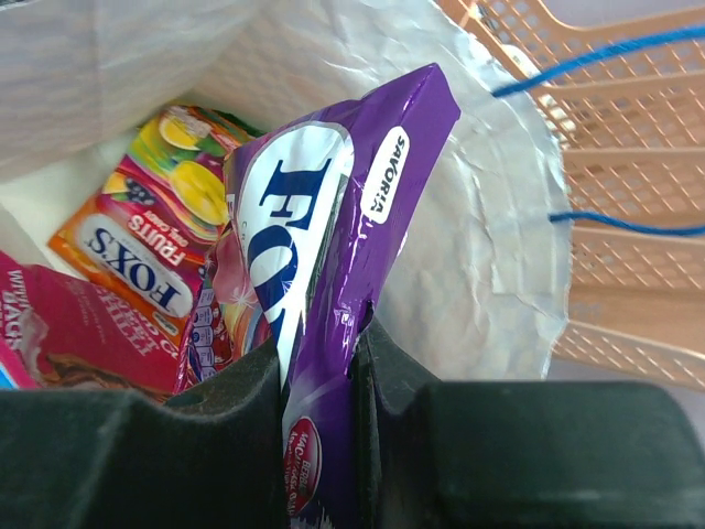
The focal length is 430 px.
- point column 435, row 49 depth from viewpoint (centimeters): 18
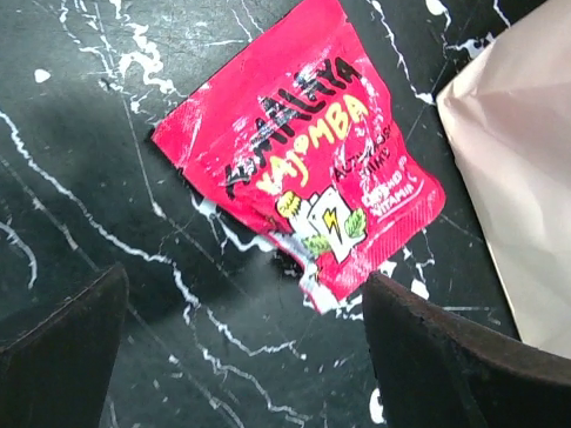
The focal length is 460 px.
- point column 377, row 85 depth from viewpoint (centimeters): 19
